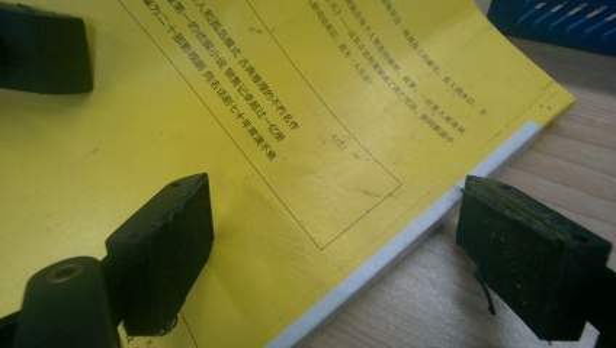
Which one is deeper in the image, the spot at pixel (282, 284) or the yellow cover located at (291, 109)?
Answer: Of the yellow cover located at (291, 109) and the spot at pixel (282, 284), the more remote from the camera is the yellow cover located at (291, 109).
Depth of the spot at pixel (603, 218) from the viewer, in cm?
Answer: Relative to the camera, the spot at pixel (603, 218) sits at a depth of 9.9 centimeters.
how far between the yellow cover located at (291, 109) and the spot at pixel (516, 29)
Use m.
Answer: The estimated distance from the spot at pixel (516, 29) to the yellow cover located at (291, 109) is 0.122 meters.
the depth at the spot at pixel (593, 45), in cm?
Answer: The spot at pixel (593, 45) has a depth from the camera of 13.5 centimeters.
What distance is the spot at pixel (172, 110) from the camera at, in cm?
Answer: The spot at pixel (172, 110) sits 10.9 centimeters from the camera.
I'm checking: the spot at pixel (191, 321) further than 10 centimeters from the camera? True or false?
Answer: false
